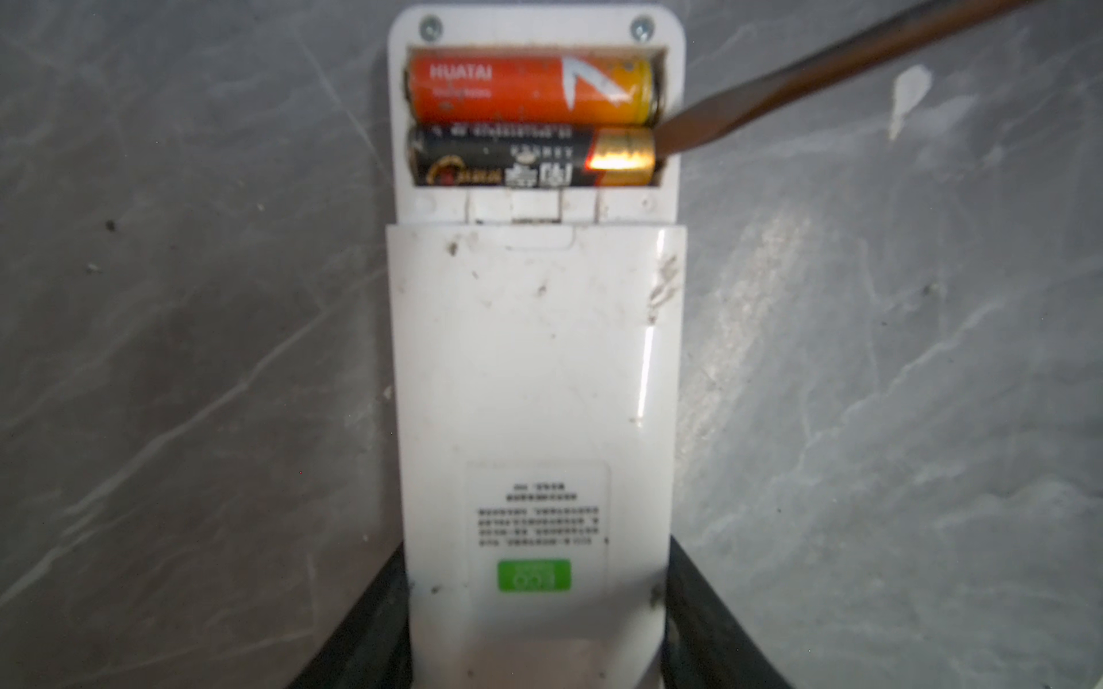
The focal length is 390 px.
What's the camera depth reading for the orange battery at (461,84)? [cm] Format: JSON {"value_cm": 6.8}
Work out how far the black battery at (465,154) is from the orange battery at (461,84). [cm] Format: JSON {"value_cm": 1.1}
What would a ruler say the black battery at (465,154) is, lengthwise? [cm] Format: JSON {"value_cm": 4.4}
